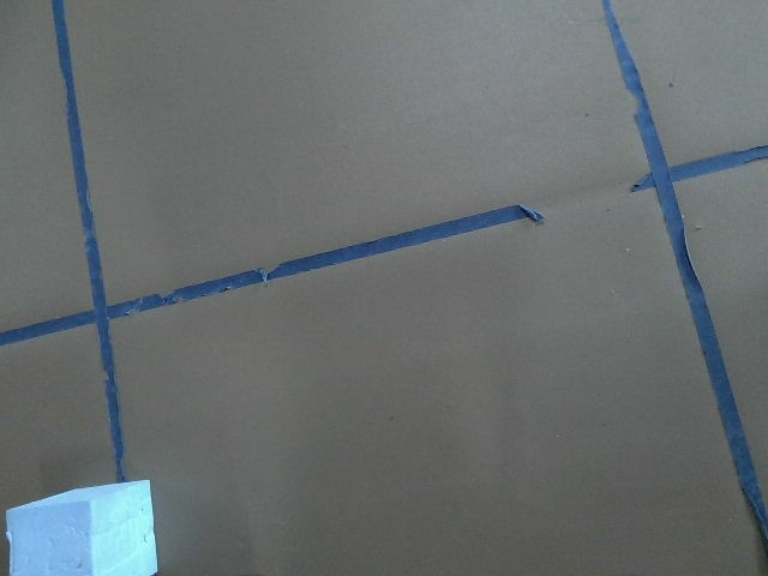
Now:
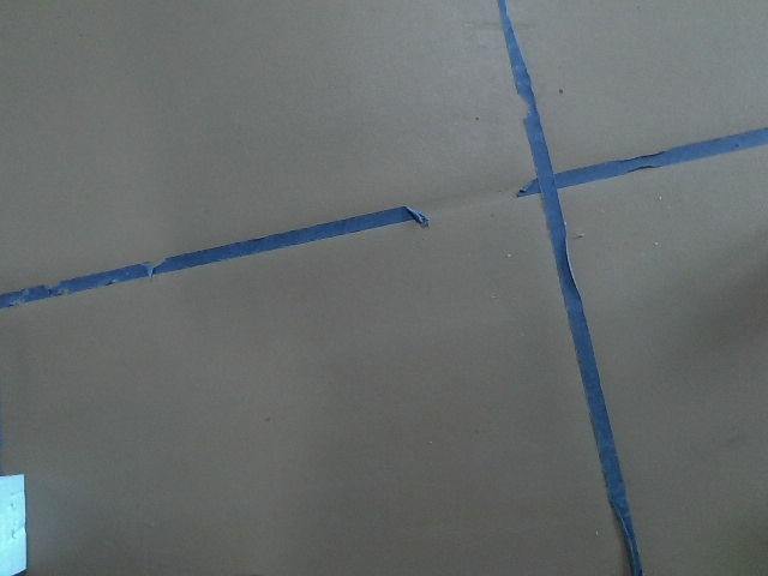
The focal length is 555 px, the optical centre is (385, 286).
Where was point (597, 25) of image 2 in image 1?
[703, 18]
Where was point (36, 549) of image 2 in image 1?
[164, 551]
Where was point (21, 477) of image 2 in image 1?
[147, 482]
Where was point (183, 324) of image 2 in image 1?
[300, 328]
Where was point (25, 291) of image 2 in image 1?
[140, 300]
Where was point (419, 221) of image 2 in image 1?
[534, 219]
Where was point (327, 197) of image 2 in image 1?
[438, 198]
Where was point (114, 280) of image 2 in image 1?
[229, 286]
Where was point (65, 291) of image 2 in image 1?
[179, 299]
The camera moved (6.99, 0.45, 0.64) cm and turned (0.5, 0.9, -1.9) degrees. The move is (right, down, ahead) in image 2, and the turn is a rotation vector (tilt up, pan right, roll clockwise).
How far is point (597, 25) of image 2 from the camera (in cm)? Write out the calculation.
Match in image 1: (703, 18)
Lens distortion: small
Without the rotation = (703, 18) rotated by (-0.5, -0.9, 1.9) degrees = (699, 37)
Shift in x = 699 − 597 = 102 px
Pixels from centre = 699 − 385 = 314 px
Depth = (focal length × move right − pixels from centre × move ahead) / shift = (555 × 6.99 − 314 × 0.64) / 102 = (3879.45 − 200.96) / 102 = 3678.49 / 102 = 36.1 cm
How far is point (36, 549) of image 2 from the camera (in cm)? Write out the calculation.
Match in image 1: (164, 551)
Lens distortion: small
Without the rotation = (164, 551) rotated by (-0.5, -0.9, 1.9) degrees = (144, 551)
Shift in x = 144 − 36 = 108 px
Pixels from centre = 144 − 385 = -241 px
Depth = (focal length × move right − pixels from centre × move ahead) / shift = (555 × 6.99 − (-241) × 0.64) / 108 = (3879.45 − (-154.24)) / 108 = 4033.69 / 108 = 37.3 cm
